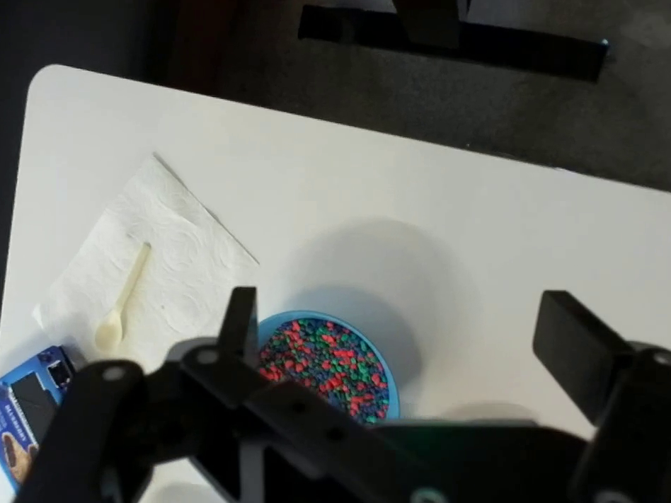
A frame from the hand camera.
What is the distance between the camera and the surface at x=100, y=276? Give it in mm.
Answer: About 618 mm
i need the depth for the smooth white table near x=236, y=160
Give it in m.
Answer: About 0.559 m
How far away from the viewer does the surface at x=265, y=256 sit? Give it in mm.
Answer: About 562 mm
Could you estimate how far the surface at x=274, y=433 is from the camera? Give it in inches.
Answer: About 3.4 in
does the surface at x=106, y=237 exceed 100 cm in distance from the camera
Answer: No
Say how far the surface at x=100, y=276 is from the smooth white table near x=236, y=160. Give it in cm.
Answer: About 23.0 cm
